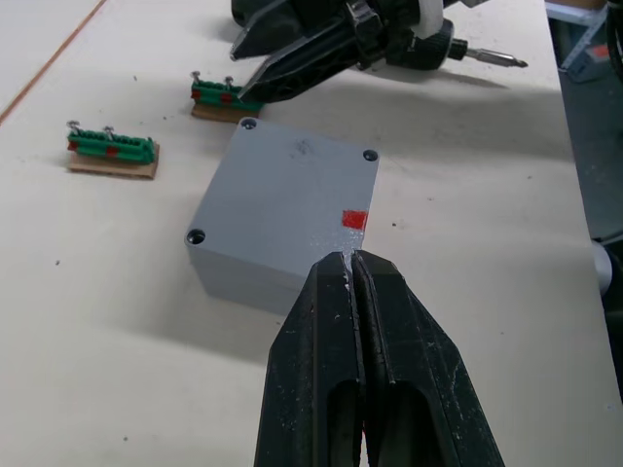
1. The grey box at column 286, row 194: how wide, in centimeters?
7 cm, roughly.
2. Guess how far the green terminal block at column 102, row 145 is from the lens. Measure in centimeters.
It's roughly 23 cm from the lens.
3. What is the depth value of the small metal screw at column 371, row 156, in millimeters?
Depth: 190 mm.
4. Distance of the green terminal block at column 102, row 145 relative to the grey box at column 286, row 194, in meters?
It's about 0.13 m.
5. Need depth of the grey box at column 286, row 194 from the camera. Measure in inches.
It's about 7 in away.
